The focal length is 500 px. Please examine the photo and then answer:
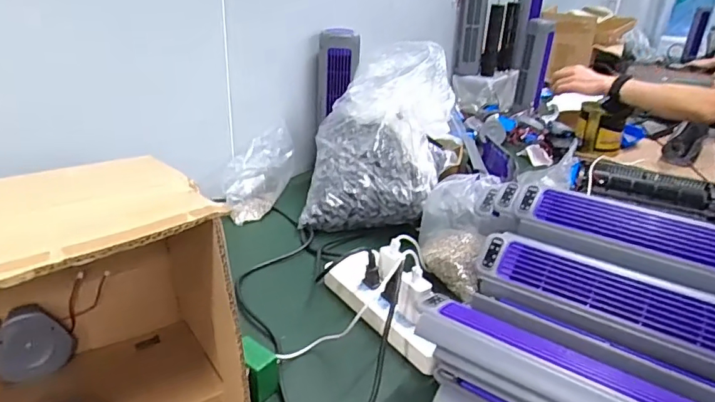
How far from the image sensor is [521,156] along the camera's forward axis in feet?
4.320

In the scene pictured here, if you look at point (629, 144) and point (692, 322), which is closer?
point (692, 322)

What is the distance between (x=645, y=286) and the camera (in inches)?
20.33

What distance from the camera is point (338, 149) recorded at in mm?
920

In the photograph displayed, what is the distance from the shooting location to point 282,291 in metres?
0.732

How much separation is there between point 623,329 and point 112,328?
1.911 feet

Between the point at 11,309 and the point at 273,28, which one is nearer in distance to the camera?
the point at 11,309

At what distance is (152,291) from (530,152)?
3.267 feet

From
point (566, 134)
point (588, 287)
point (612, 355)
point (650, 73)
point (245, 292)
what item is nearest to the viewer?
point (612, 355)

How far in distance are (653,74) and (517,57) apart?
0.975 m

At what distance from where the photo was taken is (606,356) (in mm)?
485

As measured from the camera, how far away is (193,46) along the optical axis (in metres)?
0.940

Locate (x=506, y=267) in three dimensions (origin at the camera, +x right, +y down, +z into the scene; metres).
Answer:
(0.172, 0.076, 0.575)

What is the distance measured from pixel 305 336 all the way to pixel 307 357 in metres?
0.038

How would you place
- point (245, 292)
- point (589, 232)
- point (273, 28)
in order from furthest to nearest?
point (273, 28)
point (245, 292)
point (589, 232)

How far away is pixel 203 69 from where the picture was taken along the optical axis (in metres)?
0.946

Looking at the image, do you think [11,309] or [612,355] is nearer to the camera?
[612,355]

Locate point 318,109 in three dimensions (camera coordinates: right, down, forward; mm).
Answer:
(-86, -206, 1118)

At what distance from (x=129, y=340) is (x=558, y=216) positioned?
54.4 centimetres

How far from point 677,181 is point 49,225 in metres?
1.125

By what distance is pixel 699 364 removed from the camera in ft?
1.558

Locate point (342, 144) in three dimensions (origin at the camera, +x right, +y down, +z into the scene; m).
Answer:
(-0.027, -0.105, 0.923)

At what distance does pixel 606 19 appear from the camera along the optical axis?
2114mm
